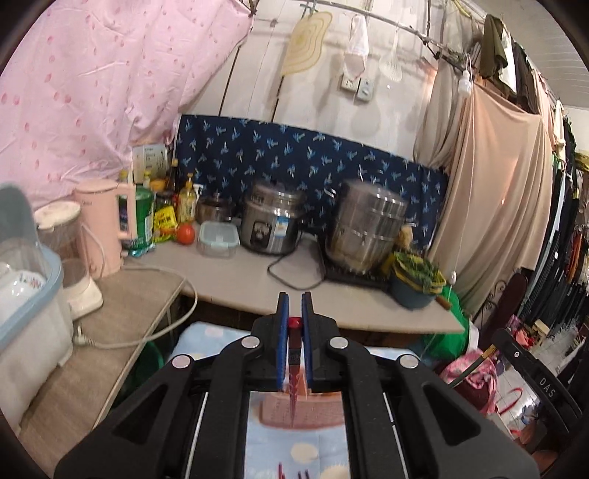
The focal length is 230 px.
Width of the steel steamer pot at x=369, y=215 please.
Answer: The real-world width of the steel steamer pot at x=369, y=215 is close to 9.9 inches.
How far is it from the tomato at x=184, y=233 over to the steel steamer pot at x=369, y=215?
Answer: In the real scene, the tomato at x=184, y=233 and the steel steamer pot at x=369, y=215 are separated by 26.5 inches, point to point.
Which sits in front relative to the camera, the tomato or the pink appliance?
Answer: In the depth comparison of the tomato and the pink appliance, the closer one is the pink appliance.
